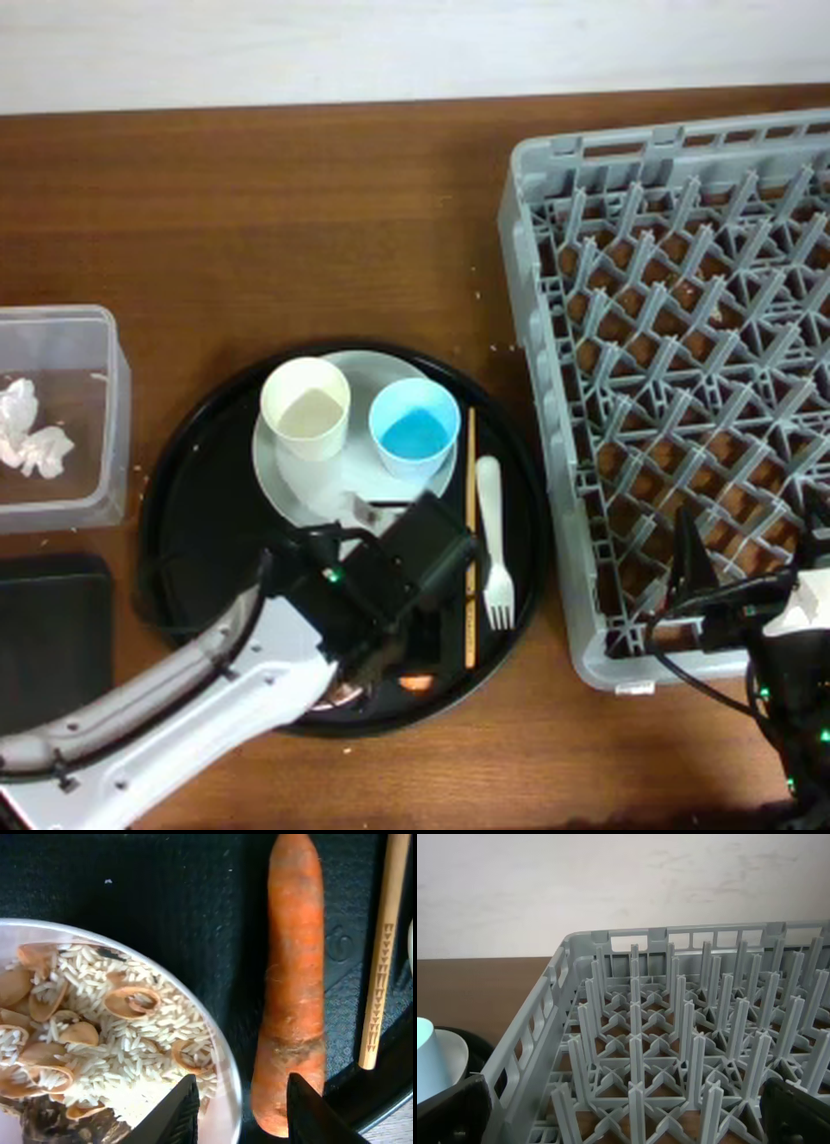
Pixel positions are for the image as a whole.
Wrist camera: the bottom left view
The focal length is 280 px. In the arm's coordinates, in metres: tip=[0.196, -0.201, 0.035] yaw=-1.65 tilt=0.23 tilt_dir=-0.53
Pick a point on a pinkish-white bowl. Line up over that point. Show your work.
Pinkish-white bowl: at (227, 1091)
Spot straight below the gripper: (240, 1079)
Gap right in the image ~ -0.005 m
Gap up in the image ~ -0.005 m
Image right, in the arm's axes = (cos(yaw), sin(yaw)) = (cos(-1.65), sin(-1.65)) = (-0.079, -0.997)
Image up, in the arm's axes = (-sin(yaw), cos(yaw)) = (0.997, -0.079)
Move = gap right * image right + gap up * image up = -0.005 * (-0.079, -0.997) + (-0.005) * (0.997, -0.079) = (-0.005, 0.005) m
Goal = tip + move = (0.196, -0.201) + (-0.005, 0.005) = (0.191, -0.196) m
Length of the move = sqrt((-0.005)**2 + 0.005**2) = 0.007 m
Lined up already (within 0.02 m)? 0.007 < 0.02, so yes
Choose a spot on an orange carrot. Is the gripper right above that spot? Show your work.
Orange carrot: at (292, 980)
Spot straight below the gripper: (240, 1079)
Gap right in the image ~ 0.020 m
Gap up in the image ~ 0.034 m
Image right, in the arm's axes = (cos(yaw), sin(yaw)) = (cos(-1.65), sin(-1.65)) = (-0.079, -0.997)
Image up, in the arm's axes = (-sin(yaw), cos(yaw)) = (0.997, -0.079)
Move = gap right * image right + gap up * image up = 0.020 * (-0.079, -0.997) + 0.034 * (0.997, -0.079) = (0.032, -0.023) m
Goal = tip + move = (0.196, -0.201) + (0.032, -0.023) = (0.228, -0.224) m
Length of the move = sqrt(0.032**2 + (-0.023)**2) = 0.039 m
Lined up (within 0.02 m)? 0.039 >= 0.02, so no
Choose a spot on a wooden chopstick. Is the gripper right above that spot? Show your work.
Wooden chopstick: at (384, 955)
Spot straight below the gripper: (240, 1079)
Gap right in the image ~ 0.066 m
Gap up in the image ~ 0.041 m
Image right, in the arm's axes = (cos(yaw), sin(yaw)) = (cos(-1.65), sin(-1.65)) = (-0.079, -0.997)
Image up, in the arm's axes = (-sin(yaw), cos(yaw)) = (0.997, -0.079)
Move = gap right * image right + gap up * image up = 0.066 * (-0.079, -0.997) + 0.041 * (0.997, -0.079) = (0.036, -0.069) m
Goal = tip + move = (0.196, -0.201) + (0.036, -0.069) = (0.232, -0.270) m
Length of the move = sqrt(0.036**2 + (-0.069)**2) = 0.078 m
Lined up (within 0.02 m)? 0.078 >= 0.02, so no
